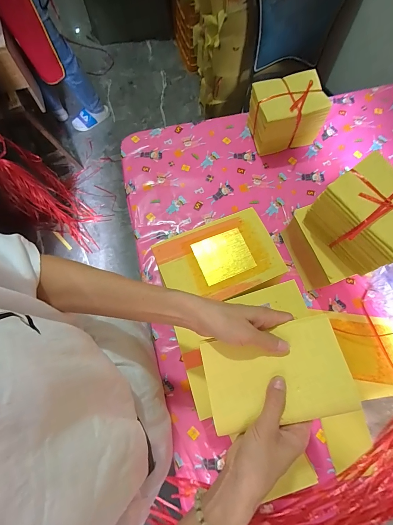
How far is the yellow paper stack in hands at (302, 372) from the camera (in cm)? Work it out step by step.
Endpoints: (208, 393), (347, 364)
Physical size ≈ 16.6 cm
Size in pixels = √((347 - 208)² + (393 - 364)²) = 142 px
Focal length ≈ 270 px
Distance from the camera = focal length · physical size / size in pixels = 270 · 16.6 / 142 = 31.6 cm
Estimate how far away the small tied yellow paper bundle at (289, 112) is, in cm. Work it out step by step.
Endpoints: (247, 124), (331, 103)
Physical size ≈ 22.5 cm
Size in pixels = √((331 - 247)² + (124 - 103)²) = 87 px
Distance from the camera = focal length · physical size / size in pixels = 270 · 22.5 / 87 = 69.8 cm
